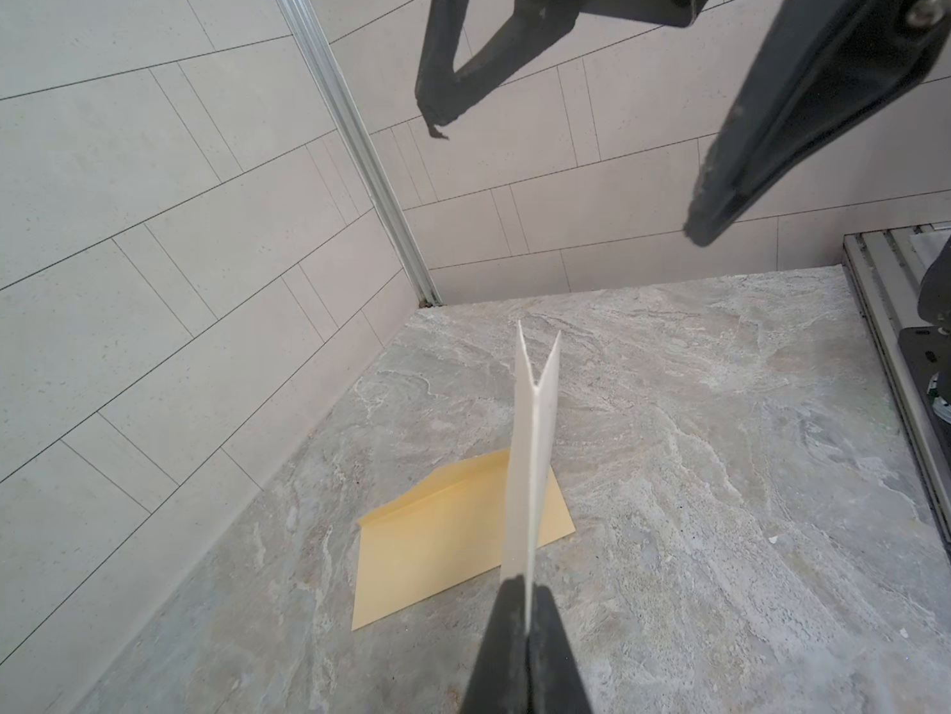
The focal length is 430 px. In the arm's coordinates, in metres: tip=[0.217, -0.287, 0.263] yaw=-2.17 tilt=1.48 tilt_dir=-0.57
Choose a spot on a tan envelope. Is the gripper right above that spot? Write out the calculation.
Tan envelope: at (430, 545)
Spot straight below the gripper: (513, 603)
Gap right in the image ≈ -0.175 m
Gap up in the image ≈ 0.219 m
Image right, in the arm's axes = (cos(yaw), sin(yaw)) = (cos(-2.17), sin(-2.17)) = (-0.564, -0.826)
Image up, in the arm's axes = (-sin(yaw), cos(yaw)) = (0.826, -0.564)
Move = gap right × image right + gap up × image up = -0.175 × (-0.564, -0.826) + 0.219 × (0.826, -0.564) = (0.280, 0.021) m
Goal = tip + move = (0.217, -0.287) + (0.280, 0.021) = (0.497, -0.266) m
Length of the move = √(0.280² + 0.021²) = 0.281 m
Lined up (within 0.02 m)? 0.281 ≥ 0.02, so no
